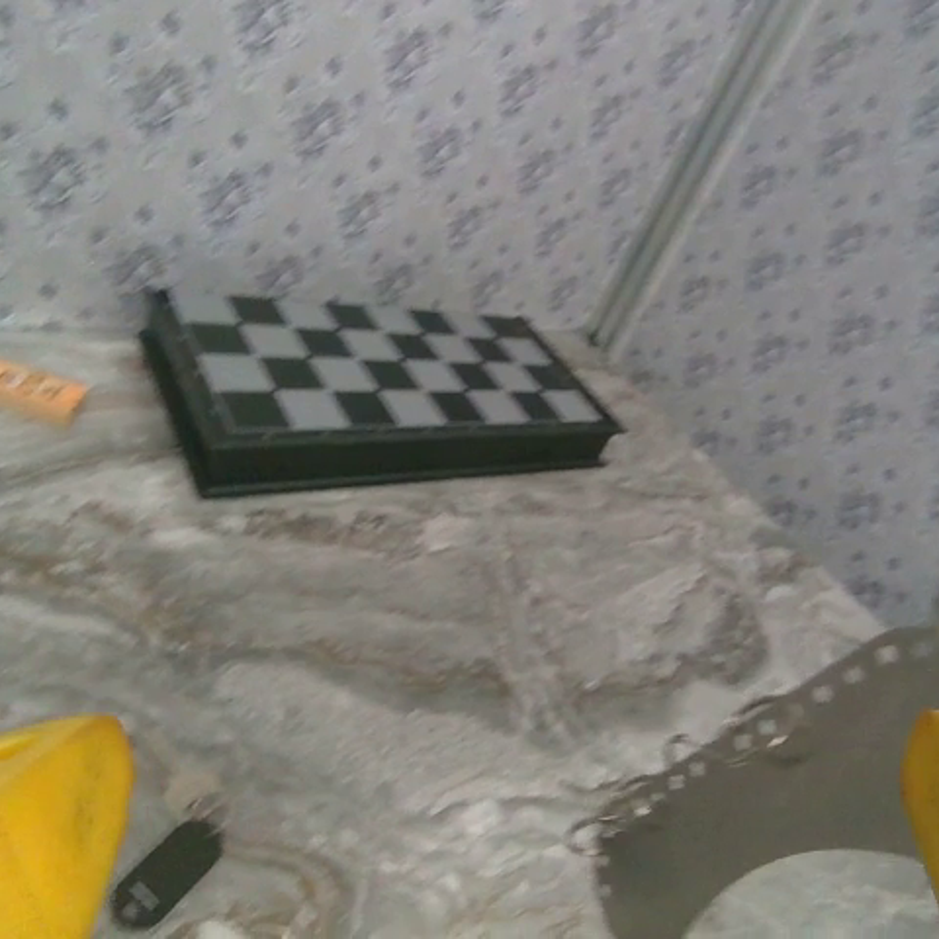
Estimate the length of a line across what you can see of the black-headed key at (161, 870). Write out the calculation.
True size ≈ 2.1 cm
Endpoints: (147, 856), (184, 894)
Size in the image = √((184 − 147)² + (894 − 856)²) = 53 px
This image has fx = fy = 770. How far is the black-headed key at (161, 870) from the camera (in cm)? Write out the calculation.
Distance = focal length × true size ÷ size in the image = 770 × 2.1 ÷ 53 = 30.5 cm
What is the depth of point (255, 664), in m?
0.400
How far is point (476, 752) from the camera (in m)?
0.412
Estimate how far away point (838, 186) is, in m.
0.739
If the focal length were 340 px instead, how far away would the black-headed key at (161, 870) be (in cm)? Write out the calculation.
Distance = focal length × true size ÷ size in the image = 340 × 2.1 ÷ 53 = 13.5 cm
